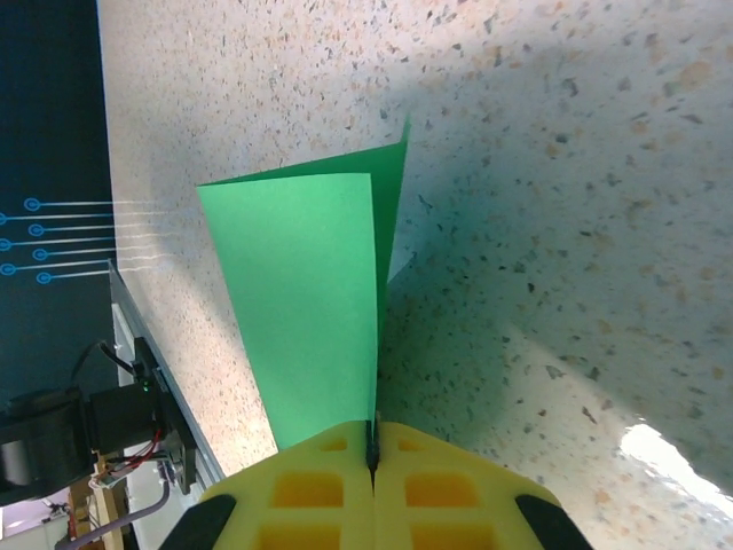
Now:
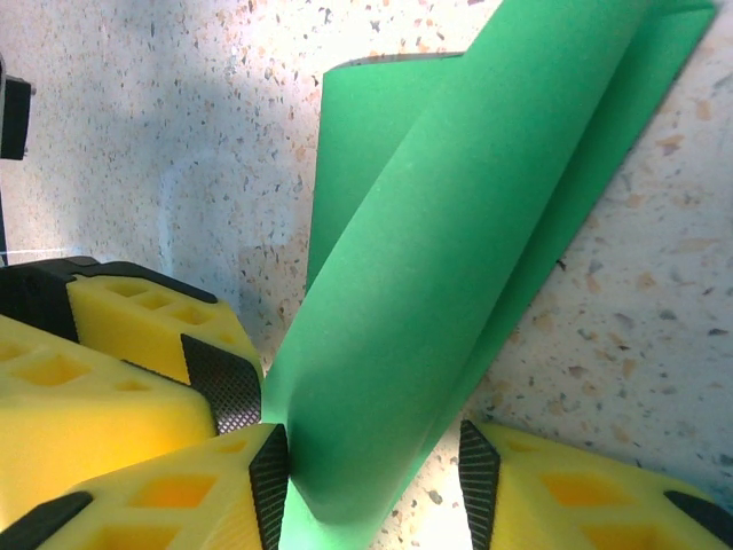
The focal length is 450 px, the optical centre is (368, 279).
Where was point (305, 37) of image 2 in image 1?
[317, 65]
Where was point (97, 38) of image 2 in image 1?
[185, 40]
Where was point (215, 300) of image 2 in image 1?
moved
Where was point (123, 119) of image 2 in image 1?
[202, 105]
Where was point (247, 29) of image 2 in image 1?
[284, 53]
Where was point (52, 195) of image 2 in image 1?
[149, 158]
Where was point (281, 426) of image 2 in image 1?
on the gripper
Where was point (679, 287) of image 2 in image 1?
[488, 242]
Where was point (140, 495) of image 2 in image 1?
on the gripper
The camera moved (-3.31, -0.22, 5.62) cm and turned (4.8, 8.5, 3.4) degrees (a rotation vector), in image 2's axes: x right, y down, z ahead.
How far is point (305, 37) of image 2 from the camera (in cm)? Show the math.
In image 1: (317, 65)
Lens distortion: small
Corrected for the turn = (317, 65) rotated by (-4.8, -8.5, -3.4) degrees = (239, 109)
Parallax in y = 109 - 37 = 72 px
Pixels from centre = 109 - 279 = -170 px
Depth = (focal length · move down - pixels from centre · move ahead) / parallax = (450 · (-0.22) - (-170) · 5.62) / 72 = (-99 - (-955.4)) / 72 = 856.4 / 72 = 11.9 cm
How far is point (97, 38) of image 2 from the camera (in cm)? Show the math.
In image 1: (185, 40)
Lens distortion: small
Corrected for the turn = (185, 40) rotated by (-4.8, -8.5, -3.4) degrees = (97, 84)
Parallax in y = 84 - 38 = 46 px
Pixels from centre = 84 - 279 = -195 px
Depth = (focal length · move down - pixels from centre · move ahead) / parallax = (450 · (-0.22) - (-195) · 5.62) / 46 = (-99 - (-1095.9)) / 46 = 996.9 / 46 = 21.7 cm
